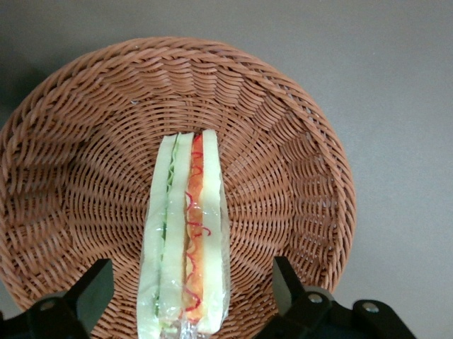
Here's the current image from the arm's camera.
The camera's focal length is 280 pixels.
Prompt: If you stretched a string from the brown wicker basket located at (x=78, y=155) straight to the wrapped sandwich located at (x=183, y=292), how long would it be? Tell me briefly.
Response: ~0.161 m

